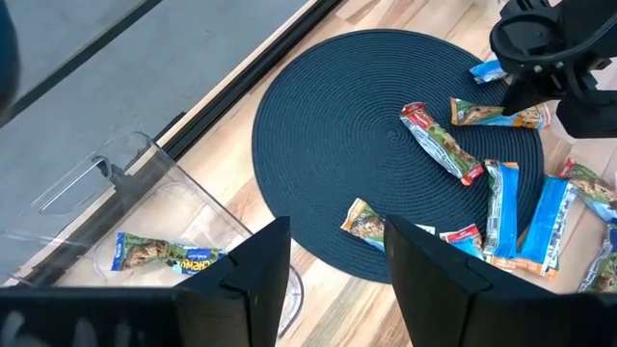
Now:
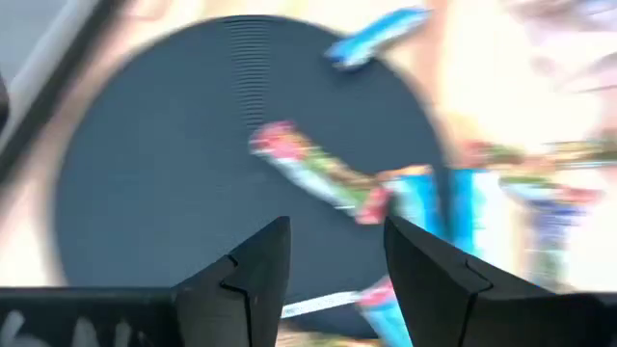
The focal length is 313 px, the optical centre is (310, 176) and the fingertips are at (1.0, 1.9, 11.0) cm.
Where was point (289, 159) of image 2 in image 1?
[419, 127]
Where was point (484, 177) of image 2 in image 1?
[567, 186]
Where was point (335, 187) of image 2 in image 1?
[447, 154]
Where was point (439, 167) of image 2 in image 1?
[540, 171]
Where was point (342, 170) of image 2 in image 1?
[452, 143]
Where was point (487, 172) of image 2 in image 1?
[570, 183]
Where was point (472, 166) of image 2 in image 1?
[562, 177]
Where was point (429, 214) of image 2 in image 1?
[508, 195]
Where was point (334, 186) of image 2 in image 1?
[446, 153]
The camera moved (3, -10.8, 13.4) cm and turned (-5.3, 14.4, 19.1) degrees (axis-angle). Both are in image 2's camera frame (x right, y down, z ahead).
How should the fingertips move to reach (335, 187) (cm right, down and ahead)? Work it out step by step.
In image 1: (447, 154)
Lens distortion: small
Corrected for the turn = (447, 154) rotated by (5.3, -14.4, -19.1) degrees = (345, 99)
Parallax in y = 99 − 187 = -88 px
Pixels from centre = 99 − 176 = -77 px
Depth = (focal length × move down − pixels from centre × move ahead) / parallax = (313 × (-10.8) − (-77) × 13.4) / (-88) = (-3380.4 − (-1031.8)) / (-88) = -2348.6 / (-88) = 26.7 cm
Right of the camera = (x − centre x) × depth / focal length = (335 − 310) × 26.7 / 313 = 2.1 cm
Down from the camera = (y − centre y) × depth / focal length = (187 − 176) × 26.7 / 313 = 0.9 cm
Offset = (right, down, depth) − fingertips = (2.1, 0.9, 26.7) − (1.0, 1.9, 11.0) = (1.1, -1.0, 15.7) cm
Between the fingers? no
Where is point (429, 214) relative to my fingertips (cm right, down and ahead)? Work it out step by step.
In image 1: (508, 195)
Lens distortion: small
Corrected for the turn = (508, 195) rotated by (5.3, -14.4, -19.1) degrees = (405, 119)
Parallax in y = 119 − 214 = -95 px
Pixels from centre = 119 − 176 = -57 px
Depth = (focal length × move down − pixels from centre × move ahead) / parallax = (313 × (-10.8) − (-57) × 13.4) / (-95) = (-3380.4 − (-763.8)) / (-95) = -2616.6 / (-95) = 27.5 cm
Right of the camera = (x − centre x) × depth / focal length = (429 − 310) × 27.5 / 313 = 10.5 cm
Down from the camera = (y − centre y) × depth / focal length = (214 − 176) × 27.5 / 313 = 3.3 cm
Offset = (right, down, depth) − fingertips = (10.5, 3.3, 27.5) − (1.0, 1.9, 11.0) = (9.5, 1.4, 16.5) cm
Between the fingers? no
